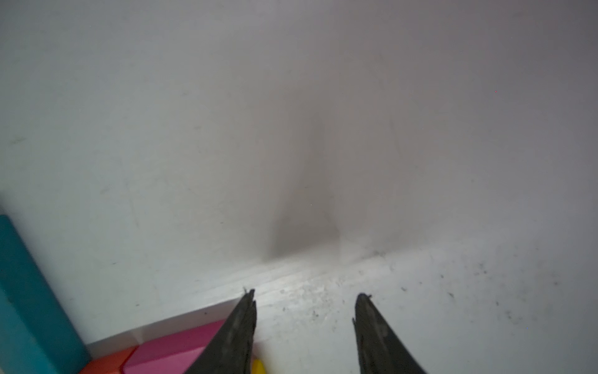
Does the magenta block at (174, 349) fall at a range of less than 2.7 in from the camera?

Nope.

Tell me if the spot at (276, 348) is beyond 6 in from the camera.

Nope.

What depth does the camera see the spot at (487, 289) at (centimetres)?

Looks like 11.5 cm.

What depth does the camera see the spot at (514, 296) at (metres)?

The spot at (514, 296) sits about 0.116 m away.

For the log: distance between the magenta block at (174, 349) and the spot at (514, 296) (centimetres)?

Close to 18.5 cm.

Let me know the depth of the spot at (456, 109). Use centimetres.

9.8 cm or so.

